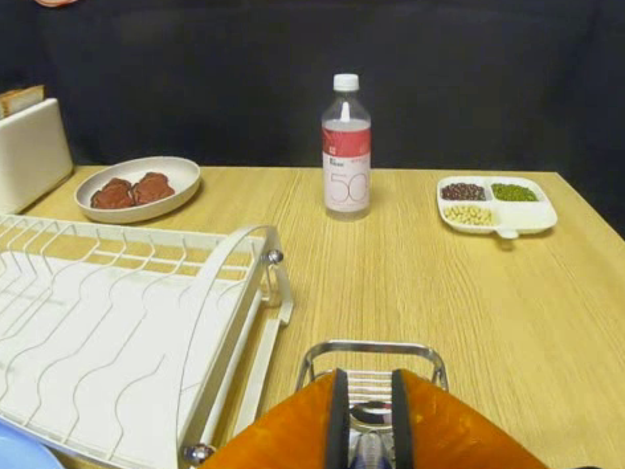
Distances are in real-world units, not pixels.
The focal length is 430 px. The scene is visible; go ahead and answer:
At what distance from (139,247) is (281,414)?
0.40 meters

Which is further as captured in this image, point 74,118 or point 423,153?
point 74,118

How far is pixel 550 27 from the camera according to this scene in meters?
0.54

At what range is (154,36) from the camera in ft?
2.21

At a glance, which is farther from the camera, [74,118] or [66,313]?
[74,118]

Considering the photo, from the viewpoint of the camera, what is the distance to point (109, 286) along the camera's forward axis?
0.40m

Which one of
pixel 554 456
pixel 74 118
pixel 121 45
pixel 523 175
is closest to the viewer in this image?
pixel 554 456

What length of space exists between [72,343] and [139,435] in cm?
12.9

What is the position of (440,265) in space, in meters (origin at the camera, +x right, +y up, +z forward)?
(0.128, -0.038, 0.425)

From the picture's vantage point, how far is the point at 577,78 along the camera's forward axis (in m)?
0.57

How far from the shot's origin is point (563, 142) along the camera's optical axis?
0.64 meters

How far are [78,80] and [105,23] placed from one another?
0.15 m

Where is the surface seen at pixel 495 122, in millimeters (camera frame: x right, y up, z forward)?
(301, 210, 647)

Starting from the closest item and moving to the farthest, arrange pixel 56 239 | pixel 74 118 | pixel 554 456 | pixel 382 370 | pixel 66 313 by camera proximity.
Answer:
pixel 554 456 < pixel 382 370 < pixel 66 313 < pixel 56 239 < pixel 74 118

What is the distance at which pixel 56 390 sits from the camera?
0.27 meters

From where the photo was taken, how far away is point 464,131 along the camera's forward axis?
0.67m

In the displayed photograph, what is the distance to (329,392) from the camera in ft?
0.43

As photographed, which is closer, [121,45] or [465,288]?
[465,288]

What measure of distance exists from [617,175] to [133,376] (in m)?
0.79

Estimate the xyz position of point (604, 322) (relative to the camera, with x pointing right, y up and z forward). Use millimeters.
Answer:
(248, -94, 307)

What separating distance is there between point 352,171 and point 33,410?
42.6cm

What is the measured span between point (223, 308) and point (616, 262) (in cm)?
40.8

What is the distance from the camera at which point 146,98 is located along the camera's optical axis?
743 mm
